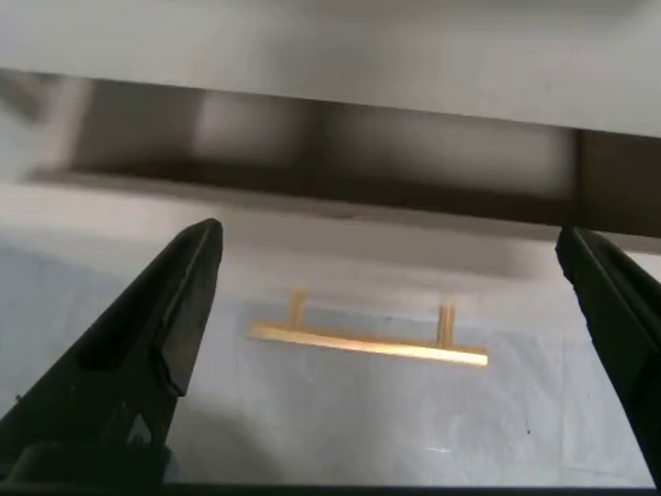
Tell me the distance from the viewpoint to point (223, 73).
19.3 cm from the camera.

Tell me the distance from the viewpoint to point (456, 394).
68.4 cm from the camera.

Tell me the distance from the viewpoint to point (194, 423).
69.8 cm from the camera.

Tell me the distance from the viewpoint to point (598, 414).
66.4 cm from the camera.

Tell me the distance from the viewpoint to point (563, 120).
19.2 cm from the camera.

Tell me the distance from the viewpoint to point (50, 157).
25.3 cm from the camera.

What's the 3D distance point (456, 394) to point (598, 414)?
roughly 22.0 cm

